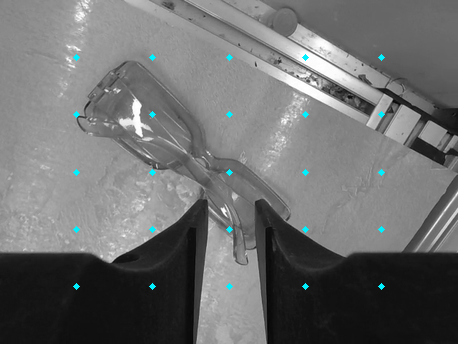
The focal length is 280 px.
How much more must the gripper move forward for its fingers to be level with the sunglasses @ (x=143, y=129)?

44 millimetres.

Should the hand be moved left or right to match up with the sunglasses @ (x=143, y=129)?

Left.

